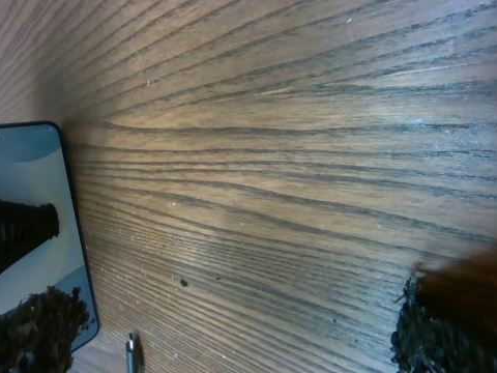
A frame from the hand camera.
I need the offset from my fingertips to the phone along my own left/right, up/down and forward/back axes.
5.5 inches to the left, 0.2 inches up and 4.1 inches forward to get there.
